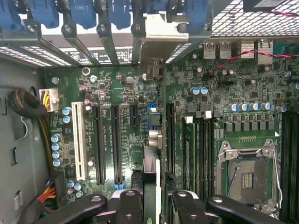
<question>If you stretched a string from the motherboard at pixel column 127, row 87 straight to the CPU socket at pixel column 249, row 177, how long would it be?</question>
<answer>Approximately 18 centimeters.</answer>
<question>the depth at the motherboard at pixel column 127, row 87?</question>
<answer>Approximately 23 centimeters.</answer>
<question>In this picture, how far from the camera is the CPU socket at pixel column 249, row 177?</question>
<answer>Approximately 25 centimeters.</answer>
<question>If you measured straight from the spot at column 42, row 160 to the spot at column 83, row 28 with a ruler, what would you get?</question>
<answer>Approximately 16 centimeters.</answer>
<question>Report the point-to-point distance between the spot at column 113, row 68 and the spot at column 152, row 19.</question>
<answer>Approximately 12 centimeters.</answer>
